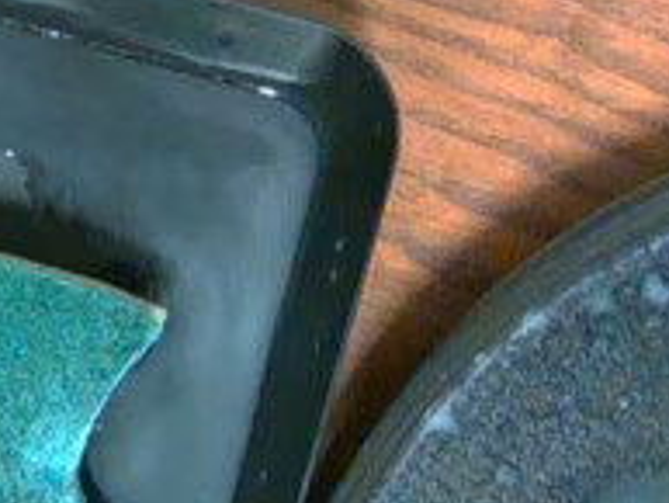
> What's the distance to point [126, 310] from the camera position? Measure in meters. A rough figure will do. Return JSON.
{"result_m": 0.26}
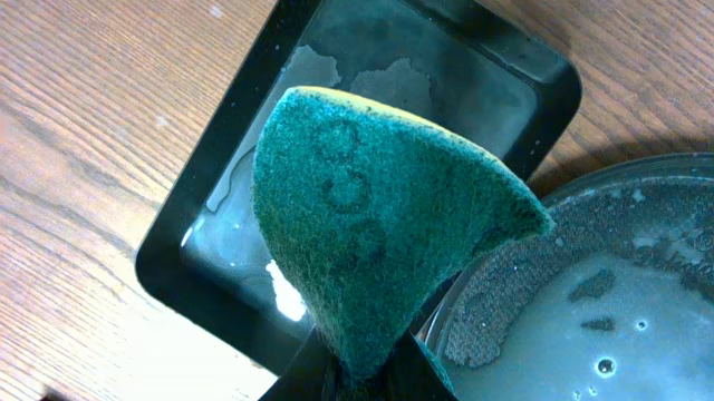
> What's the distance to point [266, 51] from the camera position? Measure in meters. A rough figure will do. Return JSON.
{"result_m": 0.23}
